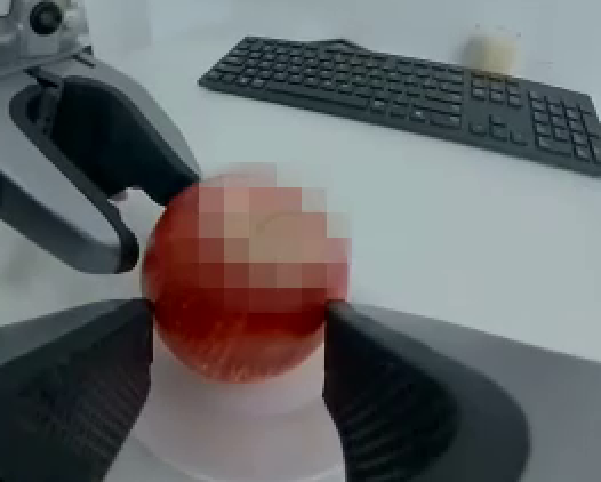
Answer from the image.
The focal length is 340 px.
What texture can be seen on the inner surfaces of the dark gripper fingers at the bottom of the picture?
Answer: They have fine ridges or grooves running across them.
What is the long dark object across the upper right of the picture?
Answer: A black computer keyboard
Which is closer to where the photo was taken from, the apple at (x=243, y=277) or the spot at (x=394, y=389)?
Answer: the spot at (x=394, y=389)
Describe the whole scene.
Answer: Dark gripper fingers close around a round red fruit that looks like an apple, part of which is hidden by pixelation. A round white item sits below it on a white surface. A black keyboard lies behind, with a small blurry cream-coloured object near its far edge.
